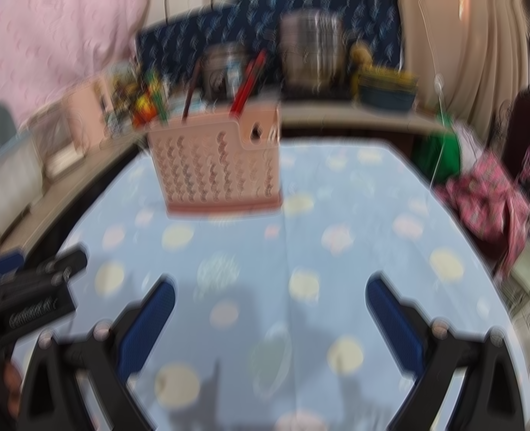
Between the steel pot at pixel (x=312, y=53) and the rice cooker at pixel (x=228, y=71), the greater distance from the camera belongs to the rice cooker.
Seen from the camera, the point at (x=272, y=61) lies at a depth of 104.1 centimeters.
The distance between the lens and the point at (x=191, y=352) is 19.3 centimeters.
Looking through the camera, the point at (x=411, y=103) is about 65.8 centimeters away.
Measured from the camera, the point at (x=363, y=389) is 14.9 centimeters away.
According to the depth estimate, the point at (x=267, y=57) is 102.1 centimeters from the camera.
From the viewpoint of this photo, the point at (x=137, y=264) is 28.2 centimeters away.
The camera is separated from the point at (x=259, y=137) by 34.8 centimeters.
